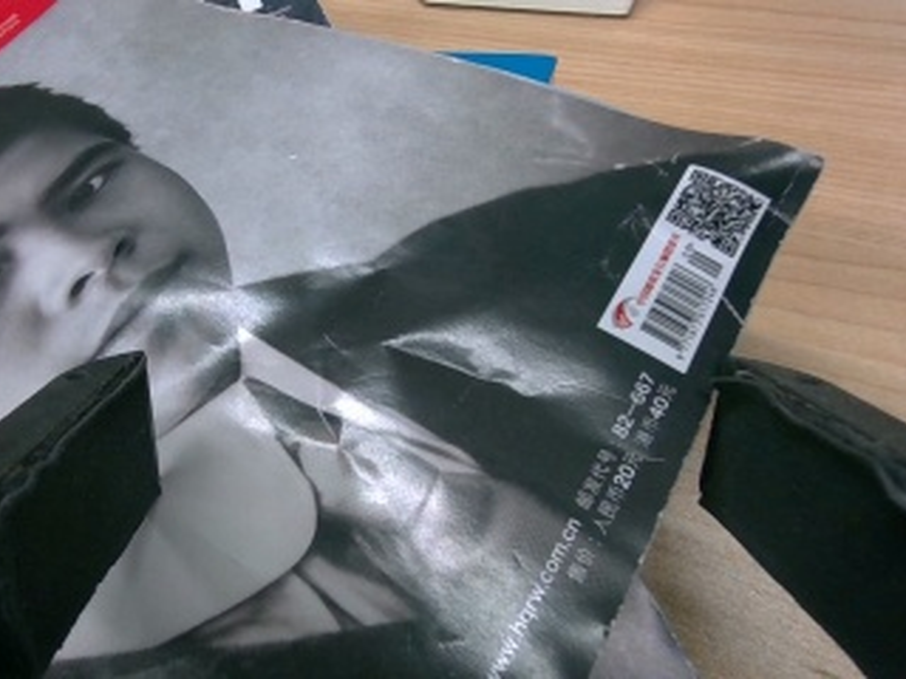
Q1. Imagine someone sliding the cover near (420, 261) over to the barcode sticker. Right or left, in the image?
A1. Right

Q2. is the barcode sticker less than 1 inch across
Write 1 for yes and 0 for no.
A2. 1

